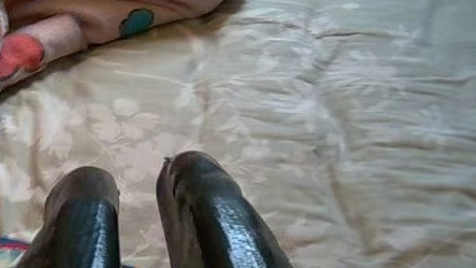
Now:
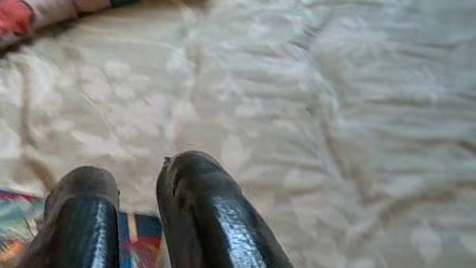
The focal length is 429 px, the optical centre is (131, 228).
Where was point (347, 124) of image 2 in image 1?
[353, 168]
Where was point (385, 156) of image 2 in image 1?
[389, 204]
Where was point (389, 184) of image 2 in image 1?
[392, 235]
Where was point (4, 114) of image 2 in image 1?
[15, 154]
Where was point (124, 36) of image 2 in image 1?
[133, 69]
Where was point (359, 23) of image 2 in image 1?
[368, 56]
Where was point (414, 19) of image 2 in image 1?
[423, 53]
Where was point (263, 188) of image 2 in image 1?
hidden
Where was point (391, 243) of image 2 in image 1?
out of view
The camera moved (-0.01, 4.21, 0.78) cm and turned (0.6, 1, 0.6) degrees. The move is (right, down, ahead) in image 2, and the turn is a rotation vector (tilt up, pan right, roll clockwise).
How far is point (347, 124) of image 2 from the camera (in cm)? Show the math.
In image 1: (353, 168)
Lens distortion: small
With the camera's turn undone = (353, 168) rotated by (-0.6, -1, -0.6) degrees = (343, 171)
Parallax in y = 171 - 124 = 47 px
Pixels from centre = 171 - 228 = -57 px
Depth = (focal length * move down - pixels from centre * move ahead) / parallax = (429 * 4.21 - (-57) * 0.78) / 47 = (1806.09 - (-44.46)) / 47 = 1850.55 / 47 = 39.4 cm
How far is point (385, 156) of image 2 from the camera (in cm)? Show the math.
In image 1: (389, 204)
Lens distortion: small
With the camera's turn undone = (389, 204) rotated by (-0.6, -1, -0.6) degrees = (379, 206)
Parallax in y = 206 - 156 = 50 px
Pixels from centre = 206 - 228 = -22 px
Depth = (focal length * move down - pixels from centre * move ahead) / parallax = (429 * 4.21 - (-22) * 0.78) / 50 = (1806.09 - (-17.16)) / 50 = 1823.25 / 50 = 36.5 cm
